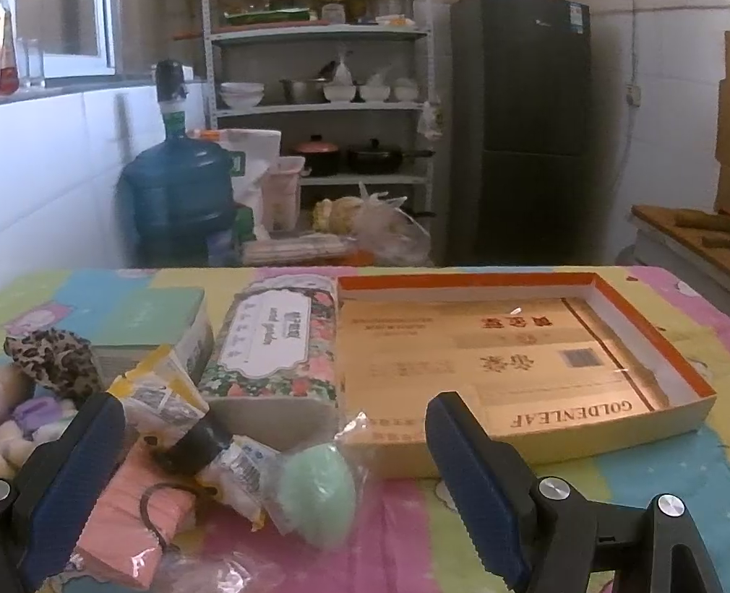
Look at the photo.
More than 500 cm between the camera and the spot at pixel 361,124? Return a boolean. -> false
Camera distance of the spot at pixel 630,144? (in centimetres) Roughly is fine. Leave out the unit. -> 170
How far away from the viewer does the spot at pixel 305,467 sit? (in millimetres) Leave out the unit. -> 208
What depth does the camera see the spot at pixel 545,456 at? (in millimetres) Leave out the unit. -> 258
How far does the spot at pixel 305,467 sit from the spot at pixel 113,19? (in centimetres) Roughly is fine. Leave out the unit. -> 128
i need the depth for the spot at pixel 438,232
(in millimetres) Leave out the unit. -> 2292
